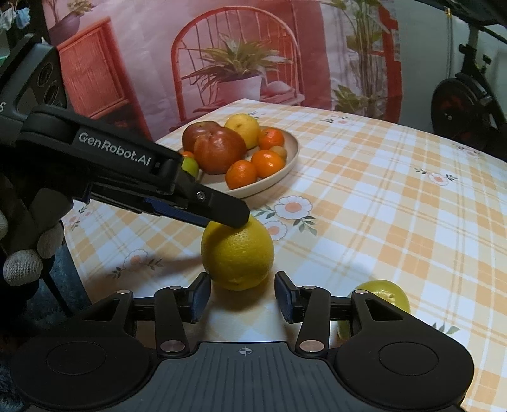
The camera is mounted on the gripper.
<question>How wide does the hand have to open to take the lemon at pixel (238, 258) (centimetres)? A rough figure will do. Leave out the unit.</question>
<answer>5</answer>
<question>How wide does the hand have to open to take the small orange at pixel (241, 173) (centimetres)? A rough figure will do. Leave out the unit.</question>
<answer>4</answer>
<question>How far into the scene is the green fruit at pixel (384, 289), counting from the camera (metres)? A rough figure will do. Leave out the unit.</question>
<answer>0.12</answer>
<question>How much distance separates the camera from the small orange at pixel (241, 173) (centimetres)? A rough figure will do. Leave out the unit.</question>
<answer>26</answer>
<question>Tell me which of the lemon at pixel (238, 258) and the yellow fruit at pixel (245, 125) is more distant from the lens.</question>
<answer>yellow fruit</answer>
